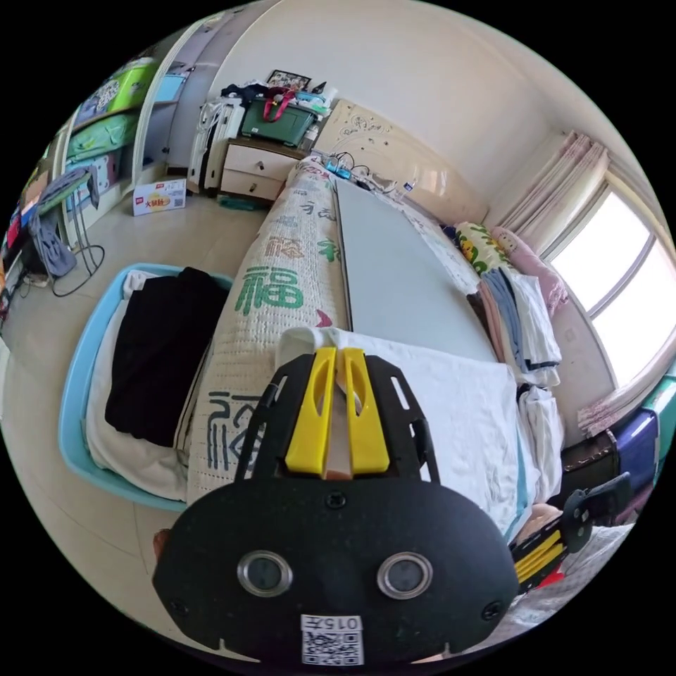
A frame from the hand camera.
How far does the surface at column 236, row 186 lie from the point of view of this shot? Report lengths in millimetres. Close to 1094 millimetres.
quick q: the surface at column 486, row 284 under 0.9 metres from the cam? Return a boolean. True
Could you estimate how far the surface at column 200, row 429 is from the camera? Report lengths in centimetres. I'd say 16.2 centimetres.
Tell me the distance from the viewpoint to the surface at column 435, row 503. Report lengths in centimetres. Roughly 4.2 centimetres.
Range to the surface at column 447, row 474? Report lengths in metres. I'd say 0.197 metres.
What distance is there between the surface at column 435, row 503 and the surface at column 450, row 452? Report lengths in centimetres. roughly 23.6 centimetres
